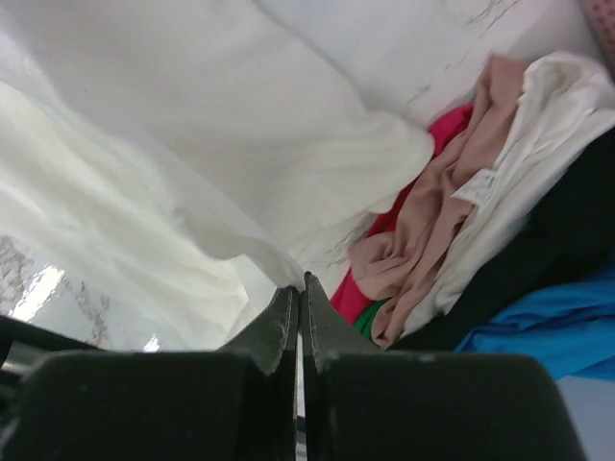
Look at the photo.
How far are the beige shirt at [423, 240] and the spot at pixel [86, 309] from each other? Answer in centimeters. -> 24.8 centimeters
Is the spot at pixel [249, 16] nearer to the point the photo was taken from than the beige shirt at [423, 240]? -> Yes
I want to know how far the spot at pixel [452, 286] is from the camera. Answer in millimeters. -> 254 millimeters
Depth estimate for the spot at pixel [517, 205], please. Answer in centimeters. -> 23.3 centimeters
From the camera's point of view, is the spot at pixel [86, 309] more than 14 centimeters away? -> Yes
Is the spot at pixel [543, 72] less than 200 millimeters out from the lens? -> No
